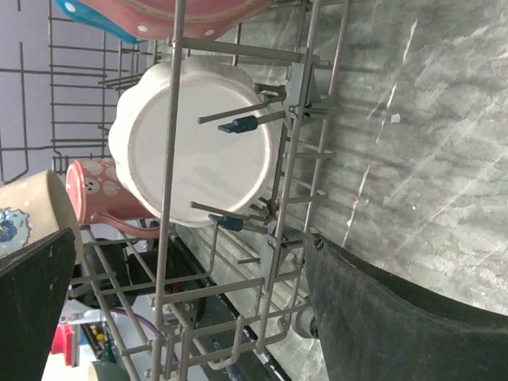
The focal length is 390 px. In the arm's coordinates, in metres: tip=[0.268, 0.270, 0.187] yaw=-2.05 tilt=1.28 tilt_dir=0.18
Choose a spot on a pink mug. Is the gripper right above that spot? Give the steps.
Pink mug: pixel (105, 204)
Spot straight below the gripper: (464, 219)
Error right in the picture ≈ -0.359 m
Error up in the picture ≈ -0.004 m
Picture right, in the arm's axes = (cos(yaw), sin(yaw)) = (cos(-2.05), sin(-2.05)) = (-0.461, -0.887)
Picture up, in the arm's axes = (-sin(yaw), cos(yaw)) = (0.887, -0.461)
Move = error right × picture right + error up × picture up = -0.359 × (-0.461, -0.887) + (-0.004) × (0.887, -0.461) = (0.162, 0.320) m
Goal = tip + move = (0.268, 0.270) + (0.162, 0.320) = (0.430, 0.590) m
Length of the move = √(0.162² + 0.320²) = 0.359 m
Lined up (within 0.02 m)? 0.359 ≥ 0.02, so no
